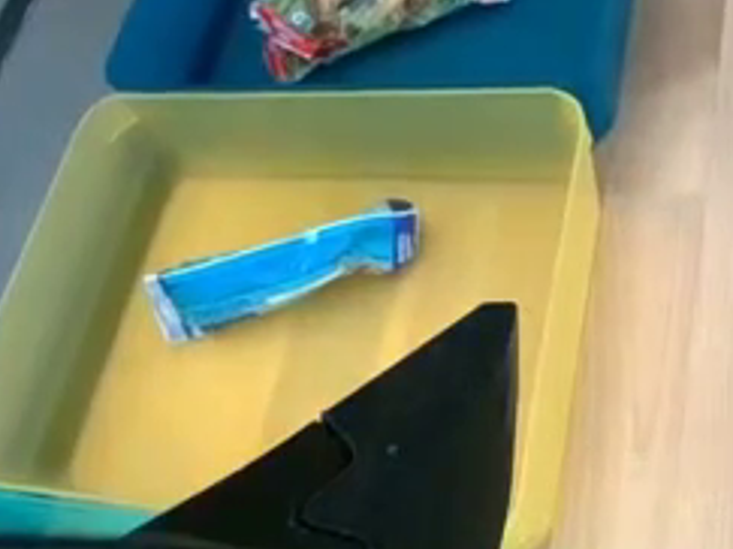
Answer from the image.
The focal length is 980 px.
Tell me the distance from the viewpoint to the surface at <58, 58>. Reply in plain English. Around 205.3 centimetres.
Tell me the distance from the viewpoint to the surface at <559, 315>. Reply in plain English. Around 38.1 centimetres.
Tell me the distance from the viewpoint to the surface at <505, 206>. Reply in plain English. Around 46.3 centimetres.
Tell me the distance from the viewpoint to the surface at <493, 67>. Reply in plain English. Around 50.3 centimetres.
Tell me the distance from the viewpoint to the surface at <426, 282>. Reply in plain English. Around 46.4 centimetres.
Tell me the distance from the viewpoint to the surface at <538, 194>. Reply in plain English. Around 45.9 centimetres.
